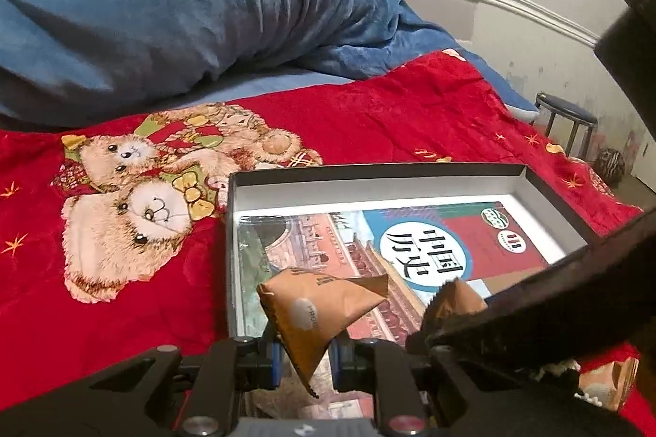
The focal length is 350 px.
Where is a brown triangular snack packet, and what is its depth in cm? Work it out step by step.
Location: (310, 305)
Endpoints: (273, 277), (343, 330)
Size in the image = √((343 − 273)² + (330 − 277)²) = 88 px
Physical size ≈ 3.3 cm
Depth = focal length × physical size ÷ size in the image = 350 × 3.3 ÷ 88 = 13.1 cm
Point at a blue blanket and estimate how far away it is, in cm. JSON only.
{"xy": [73, 40], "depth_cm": 36.0}
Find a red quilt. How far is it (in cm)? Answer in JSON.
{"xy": [78, 252], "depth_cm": 25.1}
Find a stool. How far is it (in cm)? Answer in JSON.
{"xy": [556, 104], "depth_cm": 109.2}
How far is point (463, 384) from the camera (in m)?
0.07
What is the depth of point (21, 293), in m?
0.21
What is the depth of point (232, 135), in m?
0.43
